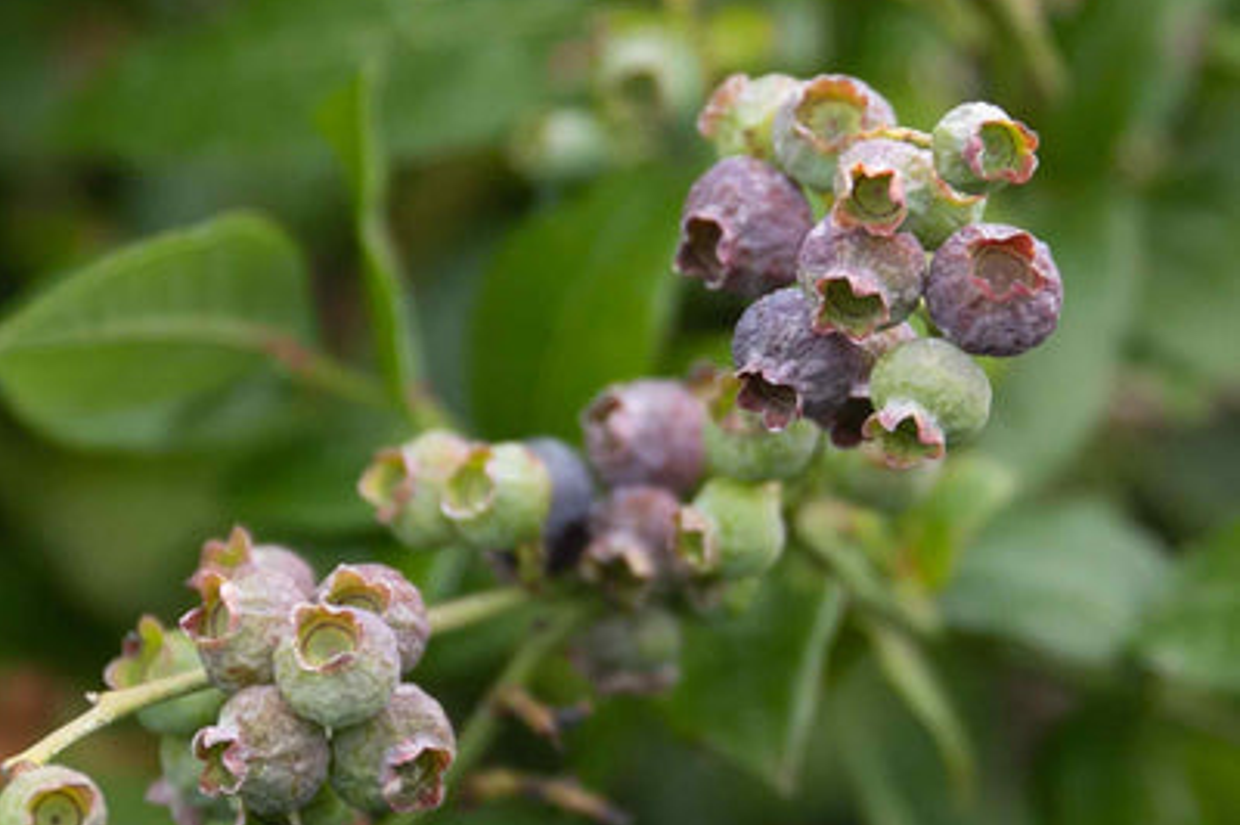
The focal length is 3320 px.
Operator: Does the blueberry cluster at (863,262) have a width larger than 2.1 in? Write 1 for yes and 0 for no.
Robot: 0
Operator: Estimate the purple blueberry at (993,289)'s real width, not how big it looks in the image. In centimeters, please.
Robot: 1.1 cm
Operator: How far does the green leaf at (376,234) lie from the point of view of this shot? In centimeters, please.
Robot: 36.9 cm
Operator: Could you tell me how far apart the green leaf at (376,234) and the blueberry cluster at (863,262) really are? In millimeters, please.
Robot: 110 mm
